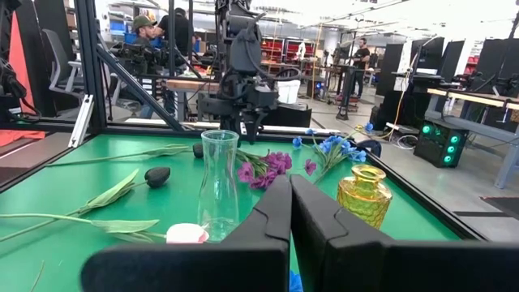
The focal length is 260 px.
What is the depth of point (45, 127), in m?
0.696
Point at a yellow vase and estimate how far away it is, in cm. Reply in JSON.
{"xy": [365, 197], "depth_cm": 35.1}
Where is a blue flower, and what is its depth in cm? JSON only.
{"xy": [298, 141], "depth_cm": 71.0}
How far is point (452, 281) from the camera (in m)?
0.034
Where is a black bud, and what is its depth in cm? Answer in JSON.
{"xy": [157, 174], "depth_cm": 46.0}
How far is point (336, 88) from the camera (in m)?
5.097
